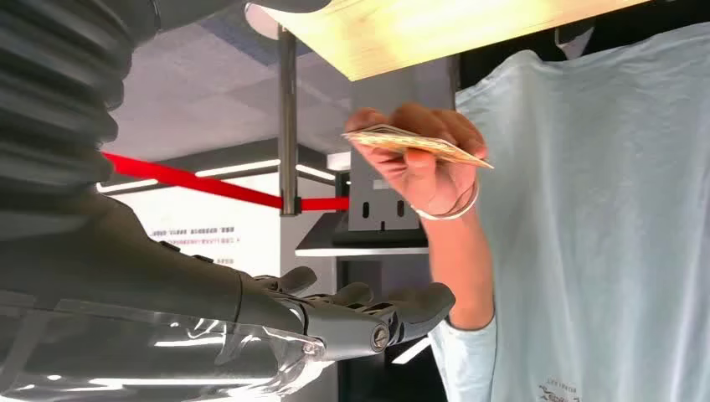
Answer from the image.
distance camera the point at (394,234)
In cm, please. A rough figure will do.
Answer:
~100 cm
From the camera, how far is the point at (390,213) in cm? A rough figure will do.
Answer:
~101 cm
